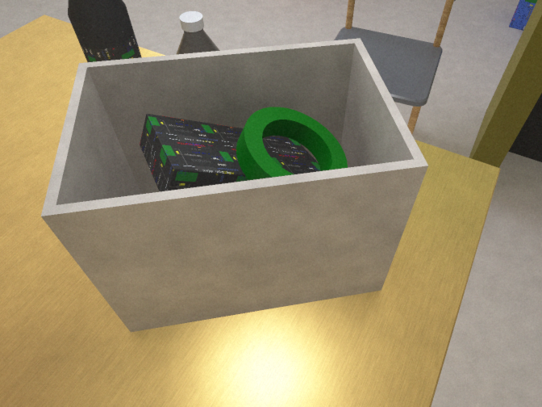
Give me the range from the camera to the spot at (279, 279). Answer in centimeters. Use a full sentence. The spot at (279, 279) has a depth from the camera of 44.1 centimetres.
Length of the straight line joining the spot at (326, 122) and the spot at (366, 266), in centimeters? Use a full sentence. The real-world distance between the spot at (326, 122) and the spot at (366, 266) is approximately 19.6 centimetres.
What is the depth value of the spot at (138, 157), in centimeters? Use a full sentence. The camera sees the spot at (138, 157) at a depth of 53.5 centimetres.
